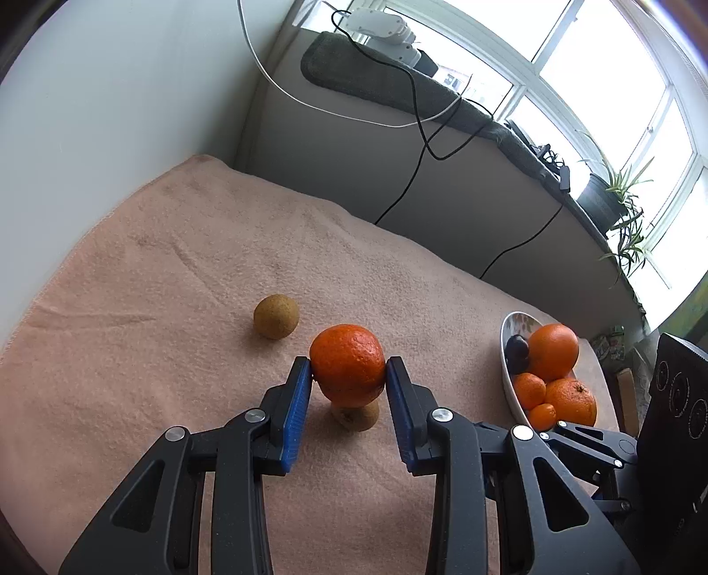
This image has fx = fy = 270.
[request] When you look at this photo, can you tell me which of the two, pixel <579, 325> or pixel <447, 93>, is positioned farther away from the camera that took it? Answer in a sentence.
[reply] Pixel <579, 325> is further away.
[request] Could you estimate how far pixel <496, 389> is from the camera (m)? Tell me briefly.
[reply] Approximately 0.217 metres.
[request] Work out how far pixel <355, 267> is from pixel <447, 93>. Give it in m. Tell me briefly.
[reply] About 0.303 metres, straight-line.
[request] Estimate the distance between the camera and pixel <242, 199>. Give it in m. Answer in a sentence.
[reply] Its depth is about 0.232 metres.
